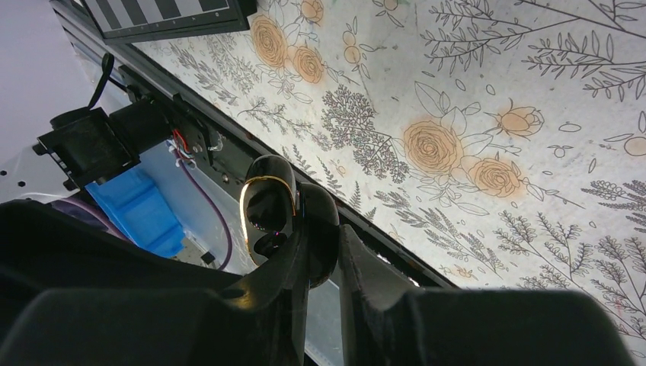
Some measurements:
Who is nearer to the camera, the spot at pixel [166, 208] or the charging case at [268, 204]?
Answer:
The charging case at [268, 204]
Which would the camera see as farther away: the spot at pixel [436, 81] or the spot at pixel [195, 259]?
Answer:
The spot at pixel [195, 259]
Say which is nearer to the lens: the spot at pixel [419, 133] or the spot at pixel [165, 274].
Answer:
The spot at pixel [165, 274]
does the spot at pixel [187, 78] sit closer to the lens than the spot at pixel [528, 201] does
Answer:
Nope
